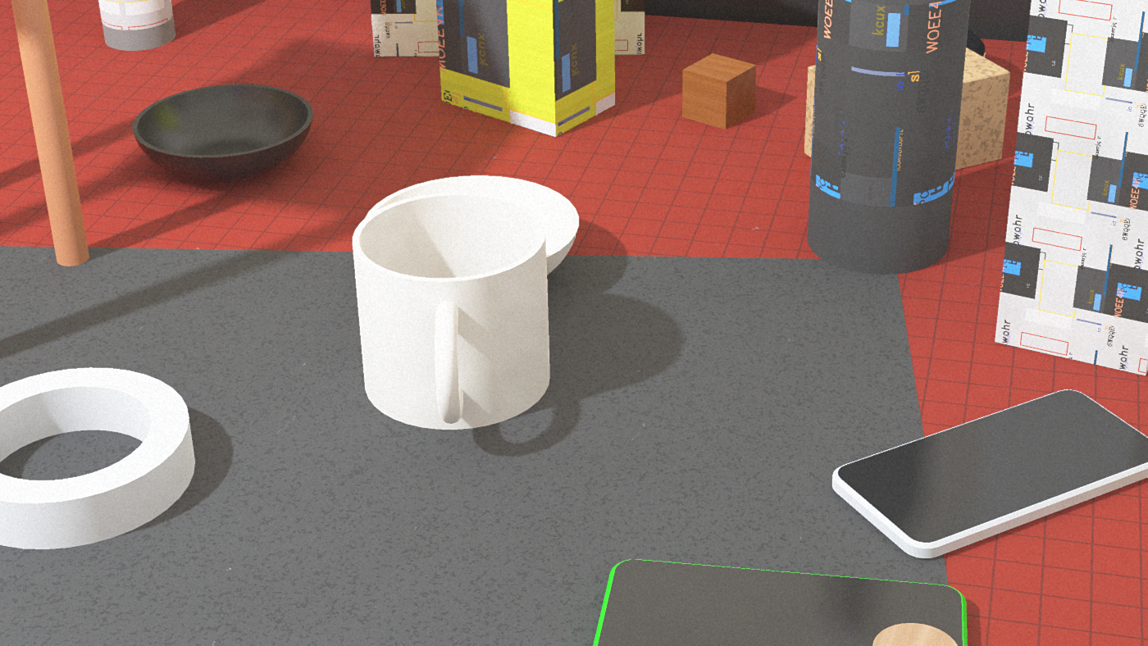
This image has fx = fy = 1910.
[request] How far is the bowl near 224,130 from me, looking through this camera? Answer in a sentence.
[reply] Judging by eye, the bowl near 224,130 is 1166 mm from the camera.
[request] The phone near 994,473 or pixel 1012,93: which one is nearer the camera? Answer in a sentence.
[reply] Of the phone near 994,473 and pixel 1012,93, the one in front from the camera's view is the phone near 994,473.
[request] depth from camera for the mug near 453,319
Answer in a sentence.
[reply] In camera coordinates, the mug near 453,319 has a depth of 837 mm.
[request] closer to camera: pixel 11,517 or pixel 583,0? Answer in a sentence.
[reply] Between pixel 583,0 and pixel 11,517, the nearer to the camera turns out to be pixel 11,517.
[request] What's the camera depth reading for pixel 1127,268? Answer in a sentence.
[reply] Along the camera's viewing axis, pixel 1127,268 is 892 mm out.
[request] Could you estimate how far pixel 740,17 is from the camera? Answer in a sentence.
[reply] The photo places pixel 740,17 at a depth of 1339 mm.
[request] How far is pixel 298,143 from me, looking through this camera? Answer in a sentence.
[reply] In camera coordinates, pixel 298,143 has a depth of 1112 mm.
